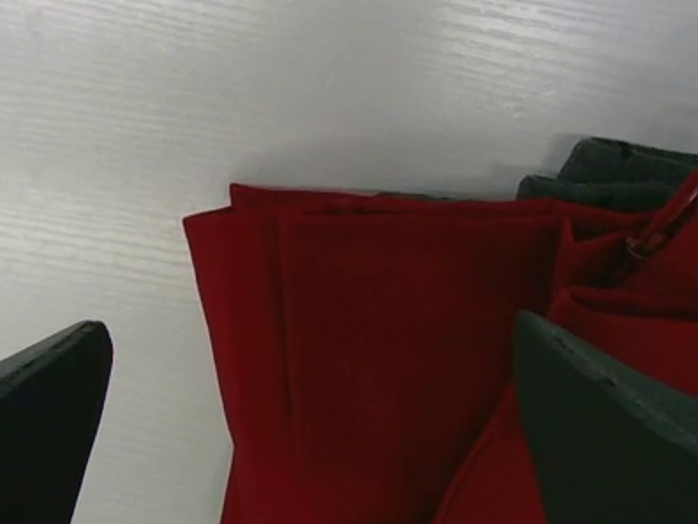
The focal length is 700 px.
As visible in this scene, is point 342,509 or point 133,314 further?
point 133,314

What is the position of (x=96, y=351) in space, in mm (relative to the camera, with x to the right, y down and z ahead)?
(-51, 18, 140)

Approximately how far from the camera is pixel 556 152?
0.791 feet

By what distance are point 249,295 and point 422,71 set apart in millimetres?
96

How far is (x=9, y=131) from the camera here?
254 millimetres

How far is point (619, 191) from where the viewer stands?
0.680 feet

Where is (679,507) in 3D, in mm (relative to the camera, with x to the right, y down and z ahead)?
(37, 27, 79)

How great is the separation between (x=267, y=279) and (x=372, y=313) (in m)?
0.033

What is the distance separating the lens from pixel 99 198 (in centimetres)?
26.0

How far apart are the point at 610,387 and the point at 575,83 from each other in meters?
0.157

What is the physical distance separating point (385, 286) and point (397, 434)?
4.6 centimetres

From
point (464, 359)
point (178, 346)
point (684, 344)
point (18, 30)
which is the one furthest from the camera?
point (178, 346)

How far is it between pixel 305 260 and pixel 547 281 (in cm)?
7.1

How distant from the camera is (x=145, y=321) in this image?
27.5 cm

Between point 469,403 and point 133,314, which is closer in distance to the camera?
point 469,403

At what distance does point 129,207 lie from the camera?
0.853 feet

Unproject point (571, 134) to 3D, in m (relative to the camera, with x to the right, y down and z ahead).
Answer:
(0.076, -0.044, 0.239)

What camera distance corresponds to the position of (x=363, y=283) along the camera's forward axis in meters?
0.207

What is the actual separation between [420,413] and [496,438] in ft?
0.082

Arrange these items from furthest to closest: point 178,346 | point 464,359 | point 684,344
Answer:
point 178,346 → point 464,359 → point 684,344

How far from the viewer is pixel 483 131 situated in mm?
240

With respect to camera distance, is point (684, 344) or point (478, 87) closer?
point (684, 344)

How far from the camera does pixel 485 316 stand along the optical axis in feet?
0.686
